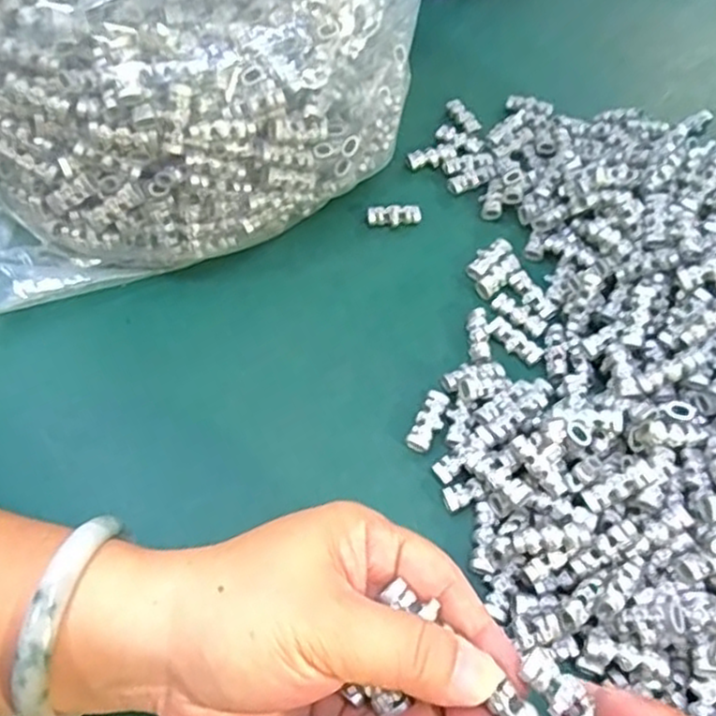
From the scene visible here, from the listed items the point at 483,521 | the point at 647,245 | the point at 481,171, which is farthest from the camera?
the point at 481,171

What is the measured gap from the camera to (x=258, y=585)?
21.1cm

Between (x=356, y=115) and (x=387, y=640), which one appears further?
(x=356, y=115)

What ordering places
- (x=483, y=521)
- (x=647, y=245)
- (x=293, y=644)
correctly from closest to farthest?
(x=293, y=644)
(x=483, y=521)
(x=647, y=245)

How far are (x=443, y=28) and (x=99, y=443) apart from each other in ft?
1.261

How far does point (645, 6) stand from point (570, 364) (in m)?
0.371

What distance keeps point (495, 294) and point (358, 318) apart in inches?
2.87

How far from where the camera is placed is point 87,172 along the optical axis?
12.85 inches

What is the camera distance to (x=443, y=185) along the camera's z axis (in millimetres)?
425

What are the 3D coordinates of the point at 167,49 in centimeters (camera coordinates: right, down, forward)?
(-8.4, -13.6, 31.4)

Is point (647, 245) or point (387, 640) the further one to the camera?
point (647, 245)

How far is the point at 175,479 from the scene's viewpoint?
314 millimetres

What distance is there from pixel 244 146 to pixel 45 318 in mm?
128

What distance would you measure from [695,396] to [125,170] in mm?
280

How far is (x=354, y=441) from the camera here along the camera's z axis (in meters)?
0.330

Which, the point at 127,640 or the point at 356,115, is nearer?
the point at 127,640

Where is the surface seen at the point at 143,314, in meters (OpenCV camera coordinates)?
(-0.107, -0.022, 0.359)

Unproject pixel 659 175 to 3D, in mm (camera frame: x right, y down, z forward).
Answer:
(156, -94, 371)

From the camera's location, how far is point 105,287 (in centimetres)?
36.1

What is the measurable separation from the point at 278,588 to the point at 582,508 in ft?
0.477

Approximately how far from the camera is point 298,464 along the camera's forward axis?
32.3 centimetres

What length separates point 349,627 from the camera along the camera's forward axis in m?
0.203

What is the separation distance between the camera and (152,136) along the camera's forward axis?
0.317 meters
